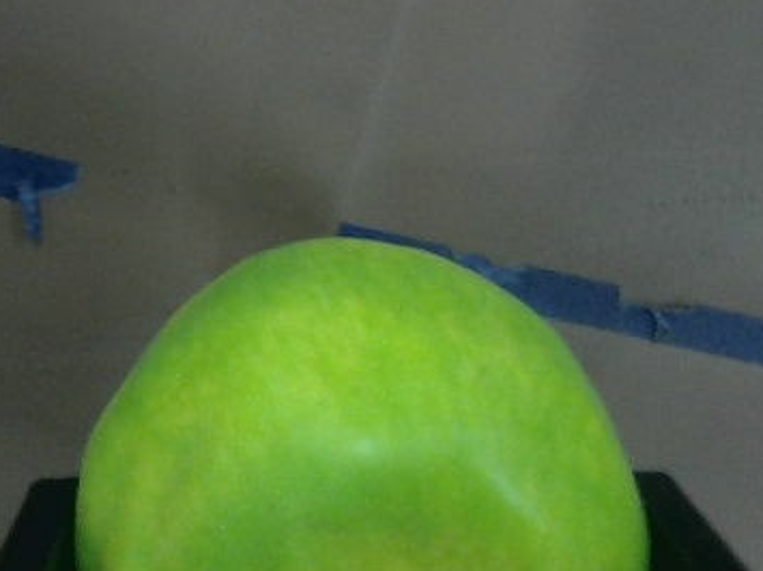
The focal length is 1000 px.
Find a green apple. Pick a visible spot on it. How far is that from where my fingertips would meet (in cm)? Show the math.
Where the fingertips would meet: pixel (345, 509), depth ≈ 16.0 cm
Green apple: pixel (355, 447), depth ≈ 12.2 cm
Forward = object depth − fingertip depth = 12.2 − 16.0 = -3.8 cm
Right of the fingertips ≈ -0.2 cm
Down from the fingertips ≈ -2.1 cm
Straight-line distance = √(forward² + right² + down²) = √((-3.8)² + (-0.2)² + (-2.1)²) = 4.3 cm
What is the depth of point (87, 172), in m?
0.188
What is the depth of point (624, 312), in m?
0.201
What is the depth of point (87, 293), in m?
0.193
